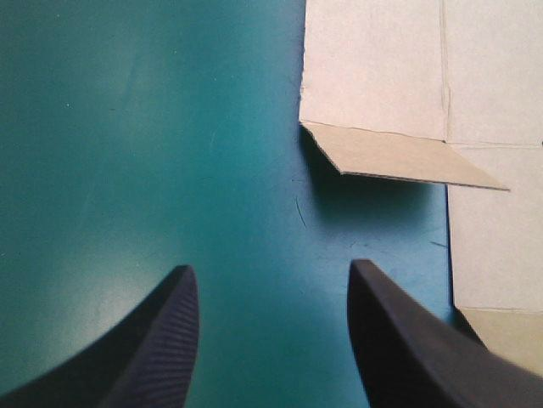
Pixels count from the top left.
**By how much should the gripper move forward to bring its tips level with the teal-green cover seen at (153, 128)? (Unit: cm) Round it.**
Around 19 centimeters.

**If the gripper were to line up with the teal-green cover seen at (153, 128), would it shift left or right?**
Left.

